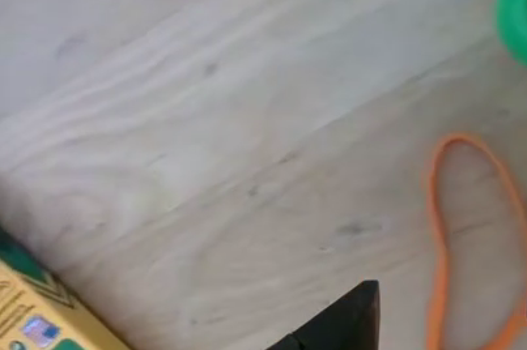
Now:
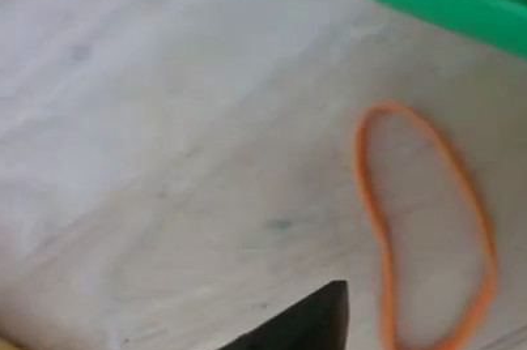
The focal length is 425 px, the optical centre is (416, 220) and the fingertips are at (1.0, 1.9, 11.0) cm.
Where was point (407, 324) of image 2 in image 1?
[452, 332]
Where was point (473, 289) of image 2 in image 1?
[514, 305]
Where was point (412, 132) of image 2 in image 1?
[481, 161]
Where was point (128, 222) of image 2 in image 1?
[218, 214]
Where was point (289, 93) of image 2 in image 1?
[380, 119]
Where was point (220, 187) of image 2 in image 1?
[304, 192]
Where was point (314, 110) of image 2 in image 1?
[399, 135]
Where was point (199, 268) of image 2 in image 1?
[272, 261]
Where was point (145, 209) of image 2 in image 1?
[235, 204]
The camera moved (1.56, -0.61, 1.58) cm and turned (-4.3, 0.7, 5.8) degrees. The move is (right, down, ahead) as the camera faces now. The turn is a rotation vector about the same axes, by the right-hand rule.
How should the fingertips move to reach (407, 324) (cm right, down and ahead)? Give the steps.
In image 1: (452, 332)
Lens distortion: small
With the camera's turn undone = (452, 332) rotated by (4.3, -0.7, -5.8) degrees = (456, 295)
Shift in x = 456 − 407 = 49 px
Pixels from centre = 456 − 416 = 40 px
Depth = (focal length × move right − pixels from centre × move ahead) ÷ shift = (425 × 1.56 − 40 × 1.58) ÷ 49 = (663 − 63.2) ÷ 49 = 599.8 ÷ 49 = 12.2 cm
Right of the camera = (x − centre x) × depth ÷ focal length = (407 − 416) × 12.2 ÷ 425 = -0.3 cm
Down from the camera = (y − centre y) × depth ÷ focal length = (324 − 220) × 12.2 ÷ 425 = 3.0 cm
From the fingertips = (right, down, depth) − fingertips = (-0.3, 3.0, 12.2) − (1.0, 1.9, 11.0) = (-1.3, 1.1, 1.2) cm
Between the fingers? maybe
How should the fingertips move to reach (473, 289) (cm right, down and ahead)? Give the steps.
In image 1: (514, 305)
Lens distortion: small
With the camera's turn undone = (514, 305) rotated by (4.3, -0.7, -5.8) degrees = (514, 262)
Shift in x = 514 − 473 = 41 px
Pixels from centre = 514 − 416 = 98 px
Depth = (focal length × move right − pixels from centre × move ahead) ÷ shift = (425 × 1.56 − 98 × 1.58) ÷ 41 = (663 − 154.84) ÷ 41 = 508.16 ÷ 41 = 12.4 cm
Right of the camera = (x − centre x) × depth ÷ focal length = (473 − 416) × 12.4 ÷ 425 = 1.7 cm
Down from the camera = (y − centre y) × depth ÷ focal length = (289 − 220) × 12.4 ÷ 425 = 2.0 cm
From the fingertips = (right, down, depth) − fingertips = (1.7, 2.0, 12.4) − (1.0, 1.9, 11.0) = (0.7, 0.1, 1.4) cm
Between the fingers? maybe
